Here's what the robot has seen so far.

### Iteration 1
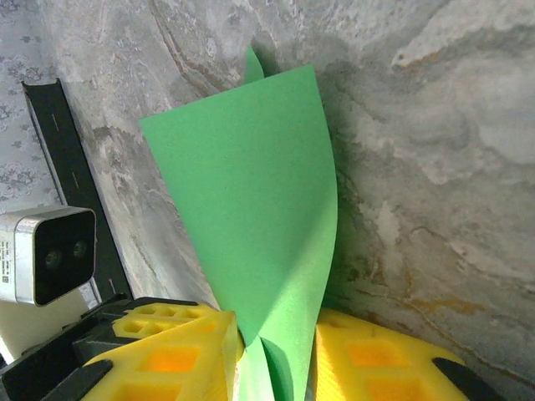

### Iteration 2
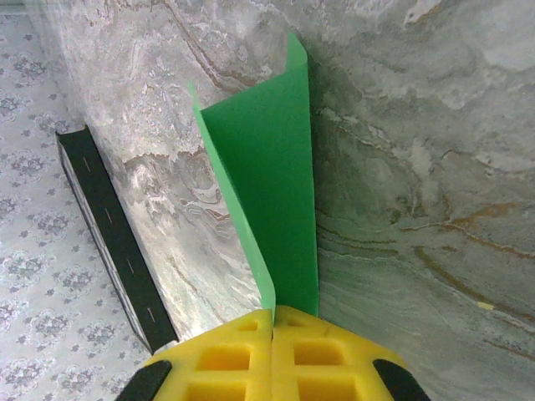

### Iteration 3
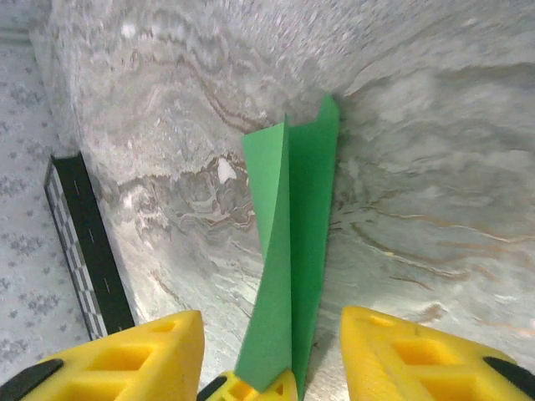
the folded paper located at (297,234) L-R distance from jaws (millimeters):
15 right
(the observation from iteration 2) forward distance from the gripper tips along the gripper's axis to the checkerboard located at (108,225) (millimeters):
346
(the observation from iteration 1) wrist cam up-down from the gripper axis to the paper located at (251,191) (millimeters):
38 up
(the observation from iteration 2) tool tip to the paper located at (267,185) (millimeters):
42
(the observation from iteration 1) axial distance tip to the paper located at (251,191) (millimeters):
7
